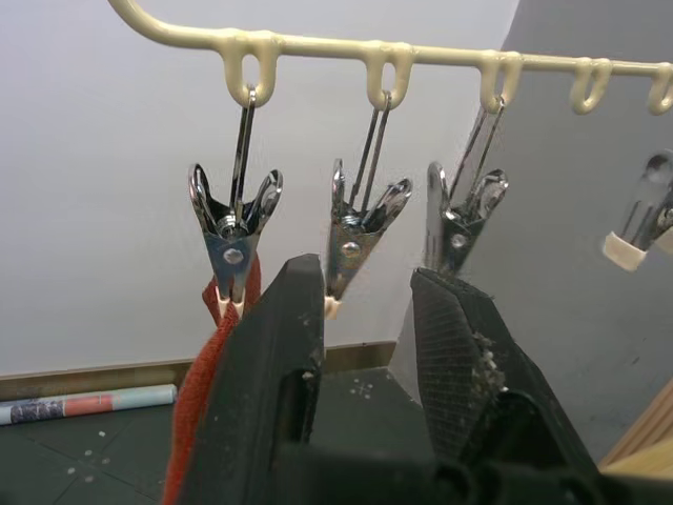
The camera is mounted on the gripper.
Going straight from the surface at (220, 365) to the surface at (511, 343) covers 50 mm.
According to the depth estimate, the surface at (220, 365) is 67 mm from the camera.
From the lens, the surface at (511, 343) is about 71 mm away.
